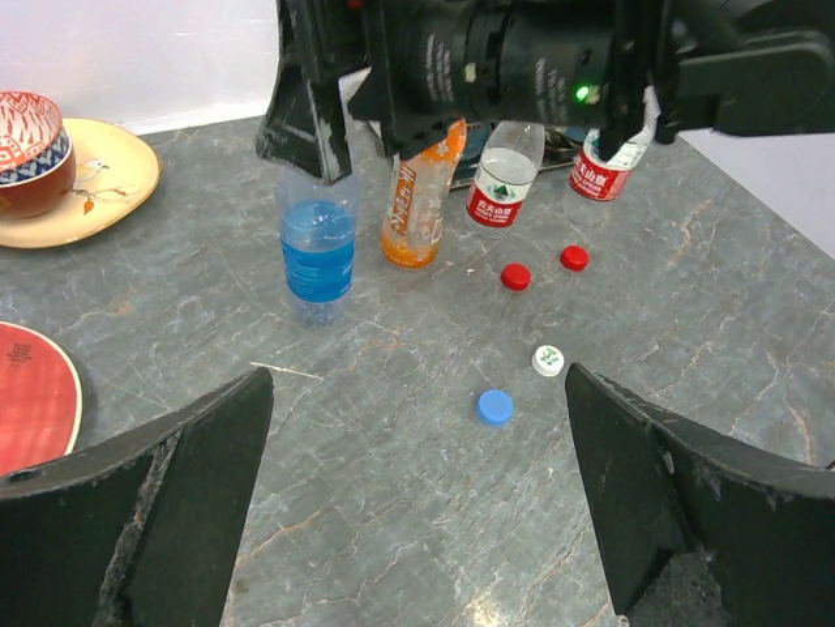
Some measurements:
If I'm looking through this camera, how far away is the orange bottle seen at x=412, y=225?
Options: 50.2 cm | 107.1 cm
50.2 cm
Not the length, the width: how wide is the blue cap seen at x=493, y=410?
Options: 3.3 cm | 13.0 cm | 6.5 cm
3.3 cm
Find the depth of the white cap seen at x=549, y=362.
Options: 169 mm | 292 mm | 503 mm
503 mm
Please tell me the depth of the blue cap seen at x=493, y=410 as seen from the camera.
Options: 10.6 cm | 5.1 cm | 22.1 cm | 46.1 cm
46.1 cm
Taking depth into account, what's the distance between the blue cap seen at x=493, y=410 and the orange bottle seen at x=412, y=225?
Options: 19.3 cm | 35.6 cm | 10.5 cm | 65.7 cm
19.3 cm
